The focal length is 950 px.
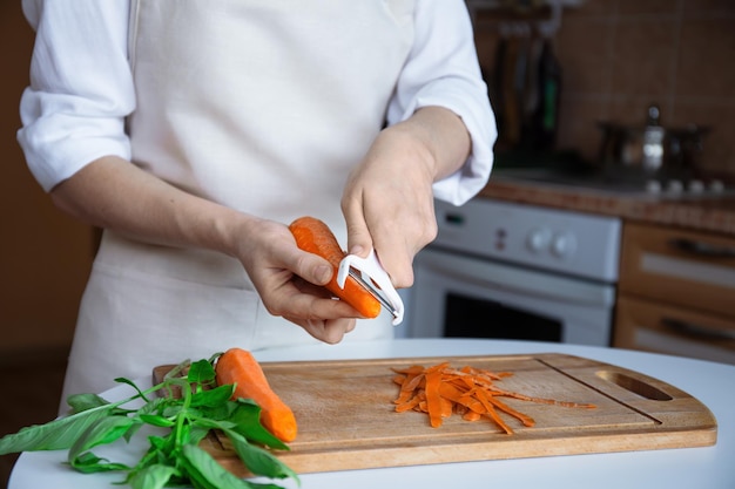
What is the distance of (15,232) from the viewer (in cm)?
379

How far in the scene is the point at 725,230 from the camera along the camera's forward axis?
6.34 ft

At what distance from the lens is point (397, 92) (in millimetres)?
1235

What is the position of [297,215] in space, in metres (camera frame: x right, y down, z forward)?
(-0.09, -0.04, 1.16)

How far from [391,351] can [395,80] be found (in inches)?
13.9

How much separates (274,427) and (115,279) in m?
0.46

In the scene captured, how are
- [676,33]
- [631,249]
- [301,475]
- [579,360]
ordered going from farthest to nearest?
[676,33]
[631,249]
[579,360]
[301,475]

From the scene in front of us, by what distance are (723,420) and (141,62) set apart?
29.3 inches

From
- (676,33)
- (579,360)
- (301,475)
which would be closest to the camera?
(301,475)

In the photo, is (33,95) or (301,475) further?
(33,95)

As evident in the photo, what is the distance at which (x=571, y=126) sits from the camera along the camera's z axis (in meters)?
2.99

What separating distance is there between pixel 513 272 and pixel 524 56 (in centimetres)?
94

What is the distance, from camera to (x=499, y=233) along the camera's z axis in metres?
2.38

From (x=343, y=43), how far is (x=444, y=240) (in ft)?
4.65

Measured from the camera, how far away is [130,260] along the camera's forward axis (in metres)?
1.13

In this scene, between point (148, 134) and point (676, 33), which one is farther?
point (676, 33)

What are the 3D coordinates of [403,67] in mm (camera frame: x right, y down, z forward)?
(46, -229, 1223)

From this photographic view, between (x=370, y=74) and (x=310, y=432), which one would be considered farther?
(x=370, y=74)

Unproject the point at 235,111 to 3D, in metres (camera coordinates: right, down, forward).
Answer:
(-0.15, -0.15, 1.11)

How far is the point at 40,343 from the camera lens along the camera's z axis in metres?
3.89

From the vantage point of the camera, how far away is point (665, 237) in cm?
204

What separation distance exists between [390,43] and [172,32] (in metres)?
0.27

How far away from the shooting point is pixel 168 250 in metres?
1.12
